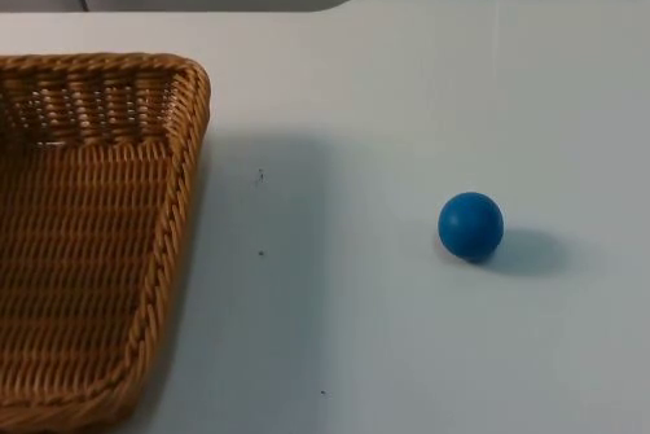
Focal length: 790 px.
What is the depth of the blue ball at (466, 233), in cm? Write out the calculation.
Real size ≈ 4.3 cm
Edge pixels: (455, 255), (486, 195)
Size in the image = sqrt((486 - 455)^2 + (255 - 195)^2) = 68 px
Distance = focal length * real size / size in the image = 790 * 4.3 / 68 = 50.0 cm
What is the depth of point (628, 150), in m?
0.59
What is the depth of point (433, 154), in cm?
59.3
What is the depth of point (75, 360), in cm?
45.7
